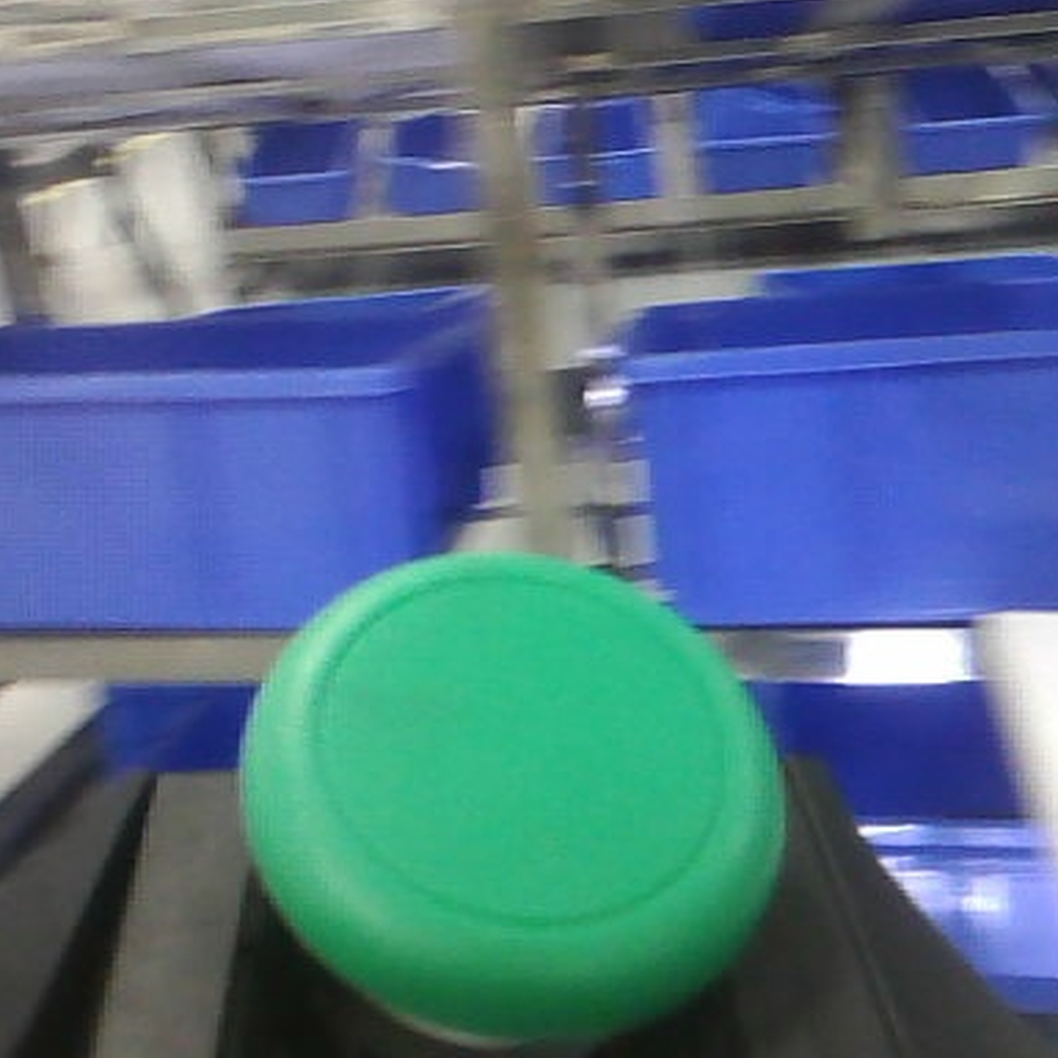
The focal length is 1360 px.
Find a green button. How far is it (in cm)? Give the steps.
Pixel: (508, 789)
Endpoints: (300, 941), (722, 659)
Size in the image = sqrt((722 - 300)^2 + (941 - 659)^2) = 508 px
True size ≈ 3.4 cm
Depth = focal length * true size / size in the image = 1360 * 3.4 / 508 = 9.1 cm
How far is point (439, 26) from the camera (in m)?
0.734
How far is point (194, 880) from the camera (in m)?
0.100
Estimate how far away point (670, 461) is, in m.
0.818
